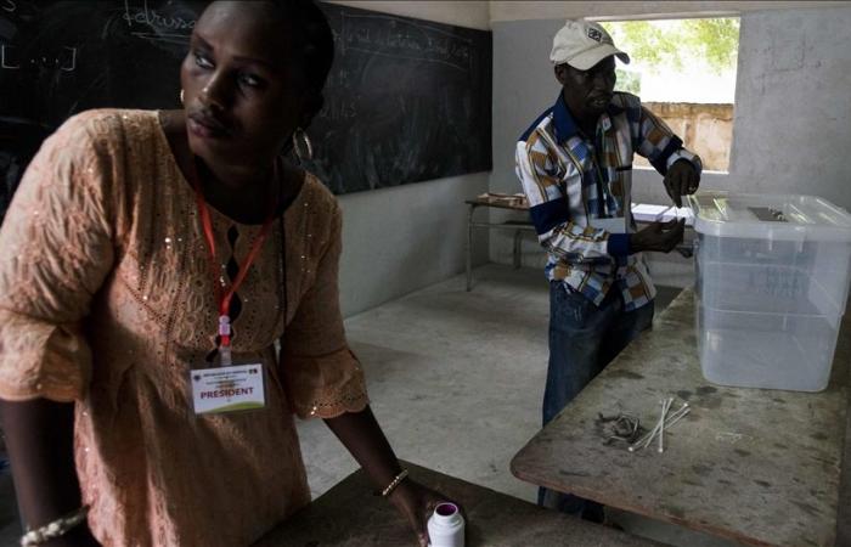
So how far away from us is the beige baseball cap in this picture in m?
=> about 3.09 m
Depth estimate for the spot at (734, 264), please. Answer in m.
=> about 2.54 m
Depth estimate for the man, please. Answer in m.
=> about 3.16 m
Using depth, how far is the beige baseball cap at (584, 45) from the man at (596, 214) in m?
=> about 0.53 m
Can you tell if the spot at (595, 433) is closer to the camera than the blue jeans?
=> yes
